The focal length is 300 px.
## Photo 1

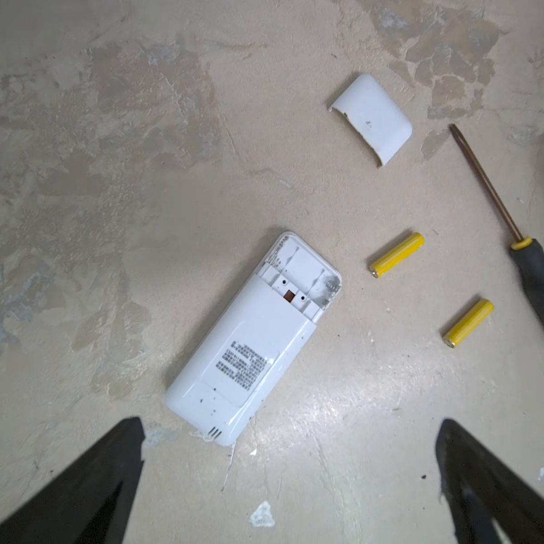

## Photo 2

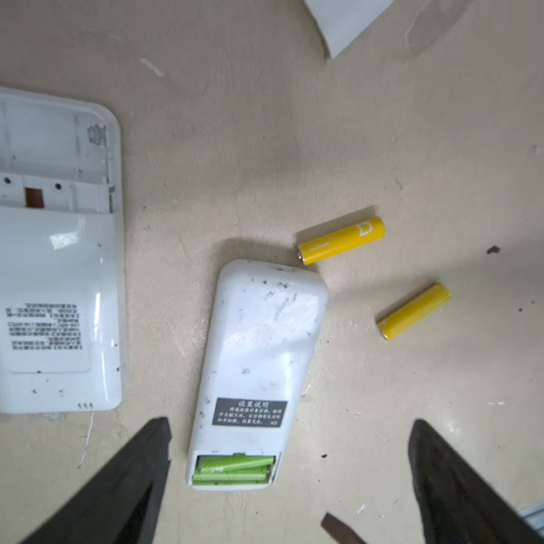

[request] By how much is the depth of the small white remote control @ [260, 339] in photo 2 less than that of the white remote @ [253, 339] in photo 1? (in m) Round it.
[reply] 0.05 m
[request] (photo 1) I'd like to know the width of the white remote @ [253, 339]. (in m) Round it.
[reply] 0.05 m
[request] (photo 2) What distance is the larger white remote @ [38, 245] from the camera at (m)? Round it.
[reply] 0.11 m
